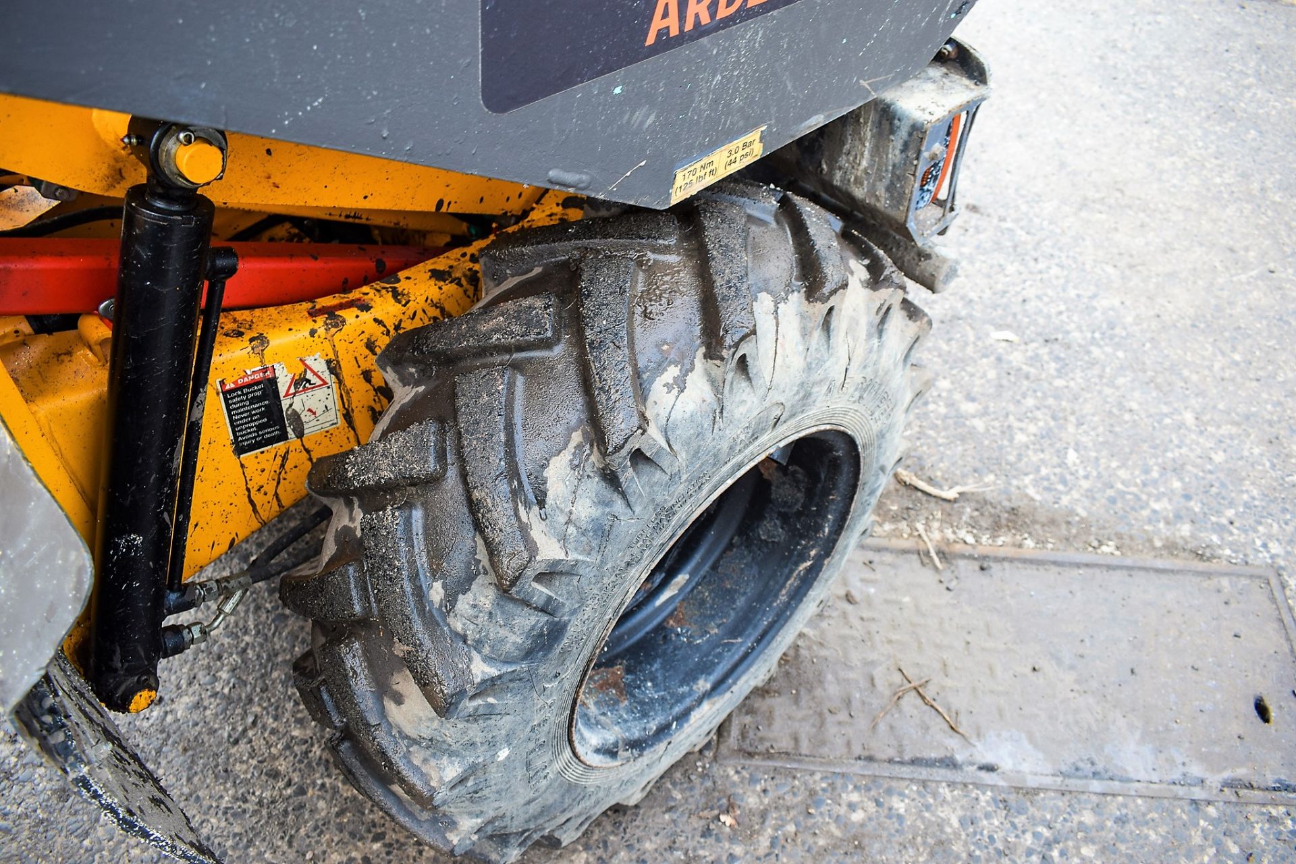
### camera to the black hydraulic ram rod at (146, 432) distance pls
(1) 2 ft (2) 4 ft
(2) 4 ft

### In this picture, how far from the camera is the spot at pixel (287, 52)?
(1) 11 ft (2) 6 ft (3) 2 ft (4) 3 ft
(4) 3 ft

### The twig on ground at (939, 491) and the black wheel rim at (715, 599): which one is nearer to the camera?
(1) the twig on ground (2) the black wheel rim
(2) the black wheel rim

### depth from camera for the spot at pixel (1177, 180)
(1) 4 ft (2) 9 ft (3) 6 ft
(2) 9 ft

